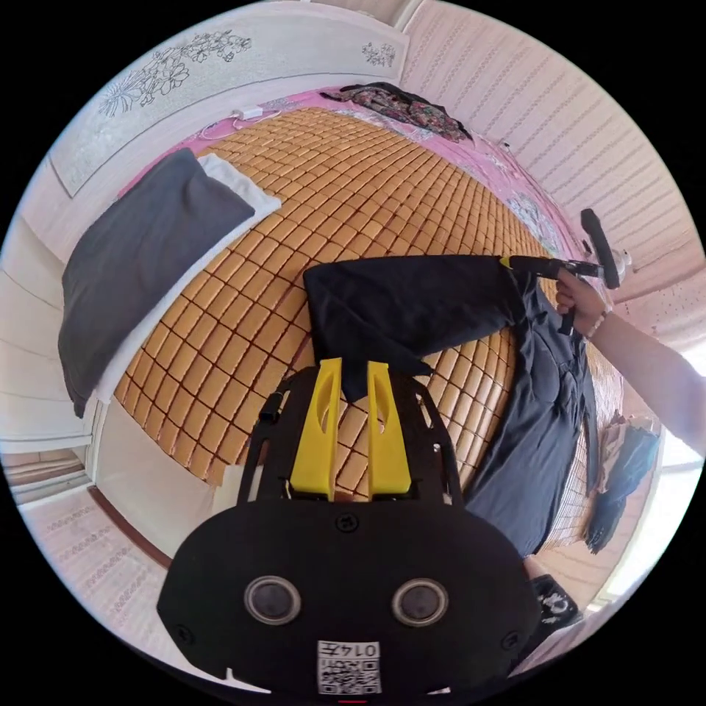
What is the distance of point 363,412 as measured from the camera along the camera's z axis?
21.2cm

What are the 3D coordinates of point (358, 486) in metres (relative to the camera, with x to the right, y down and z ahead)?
(0.002, 0.134, 0.199)

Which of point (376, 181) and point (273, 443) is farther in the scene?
point (376, 181)

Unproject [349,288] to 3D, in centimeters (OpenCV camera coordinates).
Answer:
(-0.7, -7.9, 22.0)

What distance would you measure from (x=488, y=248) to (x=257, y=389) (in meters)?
0.43

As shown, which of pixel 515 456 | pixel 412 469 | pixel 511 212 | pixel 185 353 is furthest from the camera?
pixel 511 212

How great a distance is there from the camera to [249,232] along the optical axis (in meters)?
0.21

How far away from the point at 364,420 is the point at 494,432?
19.2 centimetres

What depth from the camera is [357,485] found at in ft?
0.65

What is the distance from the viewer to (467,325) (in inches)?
9.61

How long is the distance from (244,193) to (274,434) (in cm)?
26.9

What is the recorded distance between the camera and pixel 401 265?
240 millimetres

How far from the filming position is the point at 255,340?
195mm

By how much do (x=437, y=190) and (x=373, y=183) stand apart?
0.453 ft

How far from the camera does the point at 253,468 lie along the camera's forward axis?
64mm

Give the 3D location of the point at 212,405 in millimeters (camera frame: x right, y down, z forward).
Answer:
(-144, 45, 175)

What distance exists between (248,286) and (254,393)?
115 millimetres

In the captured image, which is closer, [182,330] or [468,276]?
[182,330]

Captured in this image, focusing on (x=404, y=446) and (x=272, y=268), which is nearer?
(x=404, y=446)

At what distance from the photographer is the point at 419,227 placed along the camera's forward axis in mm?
271

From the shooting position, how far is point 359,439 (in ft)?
0.68

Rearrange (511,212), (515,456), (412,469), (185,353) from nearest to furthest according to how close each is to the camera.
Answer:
1. (412,469)
2. (185,353)
3. (515,456)
4. (511,212)

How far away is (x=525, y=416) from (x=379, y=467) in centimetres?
32.4
